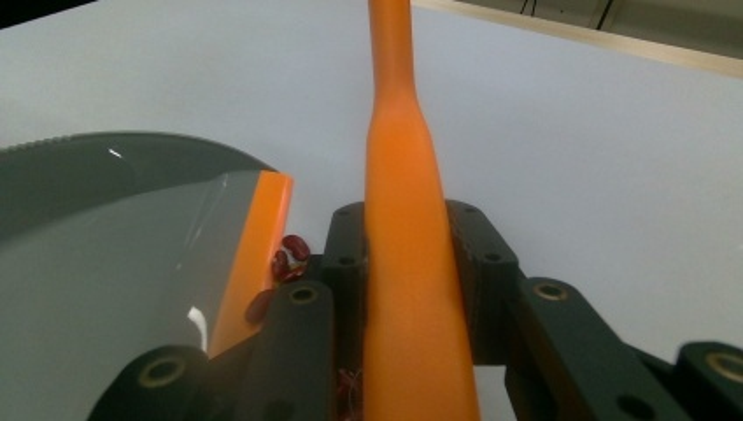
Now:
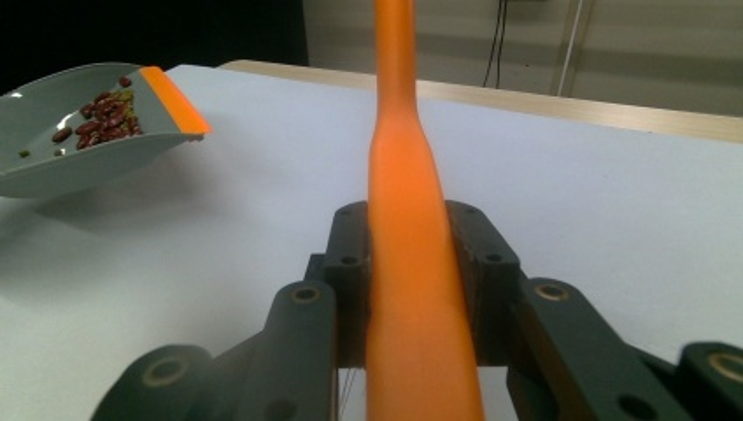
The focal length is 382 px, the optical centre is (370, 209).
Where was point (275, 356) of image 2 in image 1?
on the gripper
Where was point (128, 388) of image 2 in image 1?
on the gripper
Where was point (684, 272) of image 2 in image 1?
out of view
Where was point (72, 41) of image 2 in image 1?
out of view
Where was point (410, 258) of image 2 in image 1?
moved
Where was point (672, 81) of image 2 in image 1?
[713, 45]
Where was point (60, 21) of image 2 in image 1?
out of view
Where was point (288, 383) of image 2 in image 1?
on the gripper
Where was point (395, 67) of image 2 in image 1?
moved
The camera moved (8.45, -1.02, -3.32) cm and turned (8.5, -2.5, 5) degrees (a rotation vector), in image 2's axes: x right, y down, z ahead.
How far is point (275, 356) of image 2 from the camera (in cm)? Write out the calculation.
Same point in image 1: it moves with the camera, so can't triangulate
Depth by eye ≈ 5.6 cm
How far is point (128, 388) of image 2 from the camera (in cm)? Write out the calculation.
Same point in image 1: it moves with the camera, so can't triangulate
Depth by eye ≈ 5.3 cm
